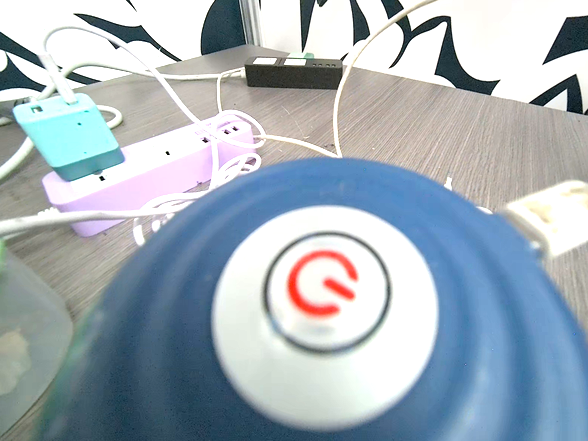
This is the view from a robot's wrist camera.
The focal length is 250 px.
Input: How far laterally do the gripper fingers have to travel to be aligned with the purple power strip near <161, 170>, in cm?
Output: Left: 13.5 cm.
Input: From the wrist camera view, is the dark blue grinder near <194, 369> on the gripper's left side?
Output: Yes.
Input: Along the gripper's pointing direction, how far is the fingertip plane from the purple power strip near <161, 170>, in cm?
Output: 13.7 cm.
